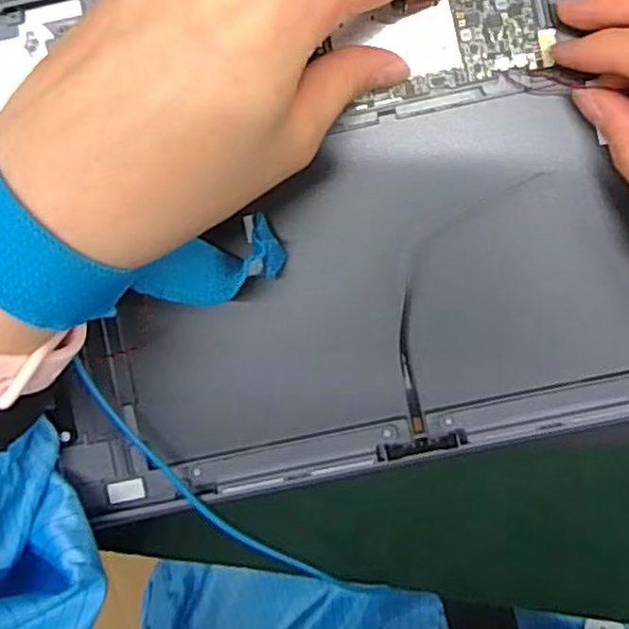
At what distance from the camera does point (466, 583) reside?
26.4 cm

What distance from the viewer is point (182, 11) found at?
136 millimetres

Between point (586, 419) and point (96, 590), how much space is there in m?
0.150

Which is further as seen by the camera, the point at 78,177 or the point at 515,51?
the point at 515,51

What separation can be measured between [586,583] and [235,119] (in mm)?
204

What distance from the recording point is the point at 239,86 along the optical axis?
0.462 feet

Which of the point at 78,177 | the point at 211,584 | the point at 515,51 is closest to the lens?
the point at 78,177

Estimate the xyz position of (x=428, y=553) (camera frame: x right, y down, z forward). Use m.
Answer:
(0.041, 0.080, 0.262)

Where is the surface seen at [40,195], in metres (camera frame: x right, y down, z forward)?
(-0.058, -0.026, 0.145)

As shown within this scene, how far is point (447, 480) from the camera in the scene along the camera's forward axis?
253 millimetres

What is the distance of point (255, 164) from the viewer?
15.5cm

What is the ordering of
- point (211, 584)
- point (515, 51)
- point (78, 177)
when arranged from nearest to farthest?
point (78, 177) < point (515, 51) < point (211, 584)

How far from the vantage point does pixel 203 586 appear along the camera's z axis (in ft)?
1.386

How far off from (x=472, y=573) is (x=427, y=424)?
7.0 centimetres

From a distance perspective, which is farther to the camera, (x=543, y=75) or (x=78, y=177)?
(x=543, y=75)

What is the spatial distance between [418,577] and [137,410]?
0.115 m

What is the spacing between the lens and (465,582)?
264 millimetres

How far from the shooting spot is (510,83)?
0.199m

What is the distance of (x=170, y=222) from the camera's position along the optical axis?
152 mm

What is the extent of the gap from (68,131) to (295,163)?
0.052 metres

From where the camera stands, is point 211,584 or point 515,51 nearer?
point 515,51

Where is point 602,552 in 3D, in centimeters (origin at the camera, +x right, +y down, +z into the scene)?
(9.8, 7.7, 24.9)
